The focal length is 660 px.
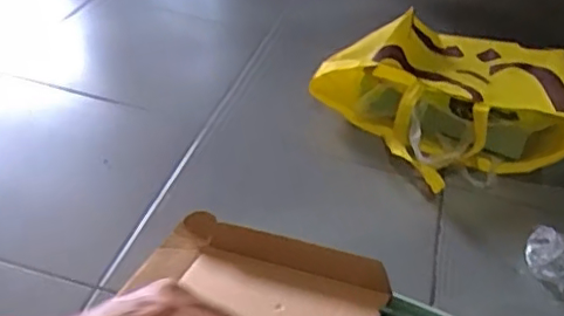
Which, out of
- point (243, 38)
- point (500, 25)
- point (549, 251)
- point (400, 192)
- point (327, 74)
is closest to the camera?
point (549, 251)

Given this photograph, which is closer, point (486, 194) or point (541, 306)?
point (541, 306)

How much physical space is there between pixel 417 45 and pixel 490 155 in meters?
0.300

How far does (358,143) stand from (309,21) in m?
0.627

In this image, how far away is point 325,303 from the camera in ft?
2.527

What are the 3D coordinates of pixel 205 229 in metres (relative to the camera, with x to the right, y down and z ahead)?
(-0.100, 0.094, 0.863)

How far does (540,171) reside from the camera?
110.6 centimetres

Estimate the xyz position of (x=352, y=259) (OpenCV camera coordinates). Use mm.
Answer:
(86, 123, 808)

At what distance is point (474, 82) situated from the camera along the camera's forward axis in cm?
123.0

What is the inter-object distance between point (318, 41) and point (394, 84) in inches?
21.87

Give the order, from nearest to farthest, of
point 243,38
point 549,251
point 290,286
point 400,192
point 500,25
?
1. point 290,286
2. point 549,251
3. point 400,192
4. point 243,38
5. point 500,25

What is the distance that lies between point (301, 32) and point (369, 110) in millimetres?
493

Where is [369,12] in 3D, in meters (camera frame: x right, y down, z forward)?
(0.236, -0.395, 1.807)

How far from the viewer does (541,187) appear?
109.6 cm

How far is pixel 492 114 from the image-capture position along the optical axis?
1118mm

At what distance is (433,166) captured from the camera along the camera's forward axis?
41.33 inches

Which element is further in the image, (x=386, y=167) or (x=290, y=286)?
(x=386, y=167)

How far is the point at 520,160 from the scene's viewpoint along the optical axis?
1.106 m

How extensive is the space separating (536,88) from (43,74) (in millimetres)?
2099

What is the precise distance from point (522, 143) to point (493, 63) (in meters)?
0.230

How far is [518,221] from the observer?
1071 mm

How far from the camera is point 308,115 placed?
115.3cm
